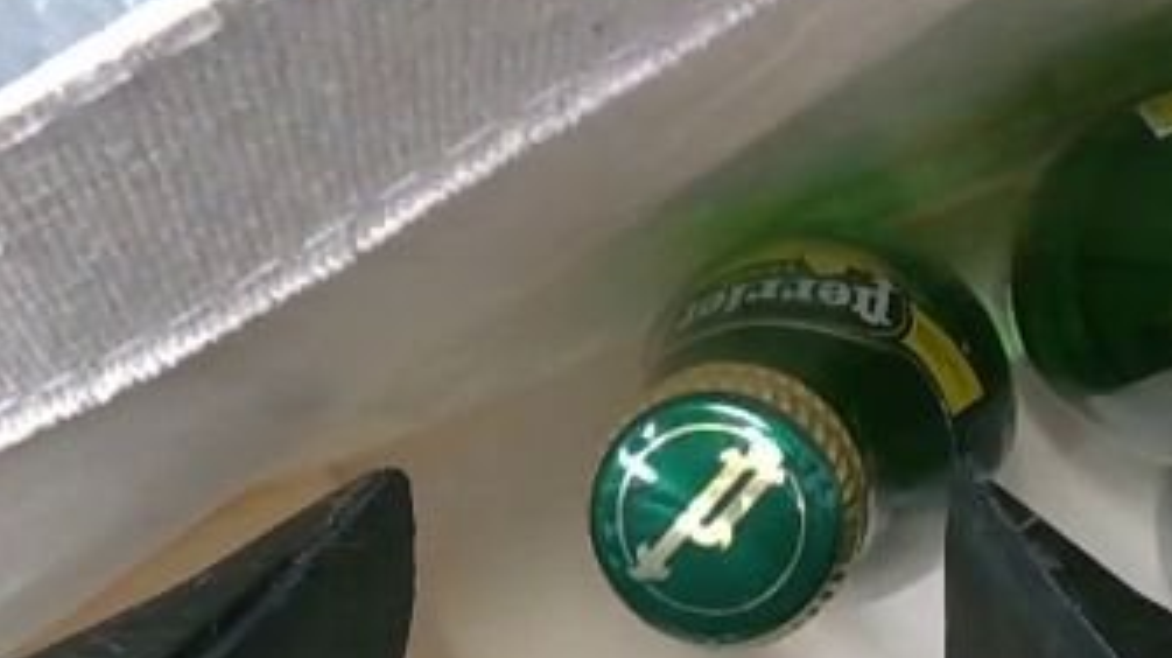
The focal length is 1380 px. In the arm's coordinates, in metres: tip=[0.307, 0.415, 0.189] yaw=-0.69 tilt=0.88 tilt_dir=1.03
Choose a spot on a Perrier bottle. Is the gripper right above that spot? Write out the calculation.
Perrier bottle: at (781, 460)
Spot straight below the gripper: (670, 502)
Offset right in the picture ≈ 0.014 m
Offset up in the picture ≈ 0.006 m
Picture right, in the arm's axes = (cos(yaw), sin(yaw)) = (cos(-0.69), sin(-0.69)) = (0.771, -0.637)
Picture up, in the arm's axes = (-sin(yaw), cos(yaw)) = (0.637, 0.771)
Move = offset right · picture right + offset up · picture up = 0.014 · (0.771, -0.637) + 0.006 · (0.637, 0.771) = (0.015, -0.004) m
Goal = tip + move = (0.307, 0.415) + (0.015, -0.004) = (0.322, 0.411) m
Length of the move = √(0.015² + (-0.004)²) = 0.016 m
Lined up (within 0.02 m)? 0.016 < 0.02, so yes
